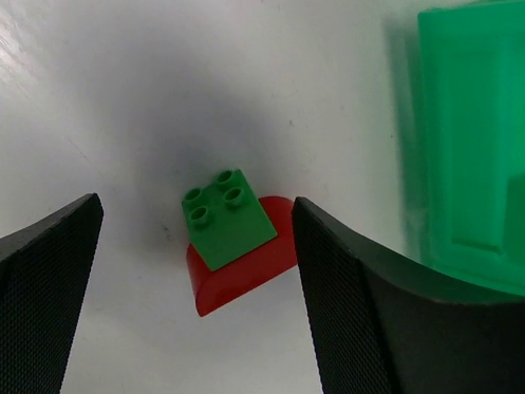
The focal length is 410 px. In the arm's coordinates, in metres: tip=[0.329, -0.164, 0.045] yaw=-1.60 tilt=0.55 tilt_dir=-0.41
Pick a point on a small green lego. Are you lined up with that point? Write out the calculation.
Small green lego: pixel (227, 220)
Spot straight below the gripper: (179, 163)
Offset right in the picture ≈ 0.015 m
Offset up in the picture ≈ -0.013 m
Picture right, in the arm's axes = (cos(yaw), sin(yaw)) = (cos(-1.60), sin(-1.60)) = (-0.029, -1.000)
Picture up, in the arm's axes = (-sin(yaw), cos(yaw)) = (1.000, -0.029)
Move = offset right × picture right + offset up × picture up = 0.015 × (-0.029, -1.000) + (-0.013) × (1.000, -0.029) = (-0.013, -0.015) m
New position = tip + move = (0.329, -0.164) + (-0.013, -0.015) = (0.316, -0.179) m
Length of the move = √((-0.013)² + (-0.015)²) = 0.01985 m
Lined up (within 0.02 m)? 0.01985 < 0.02, so yes
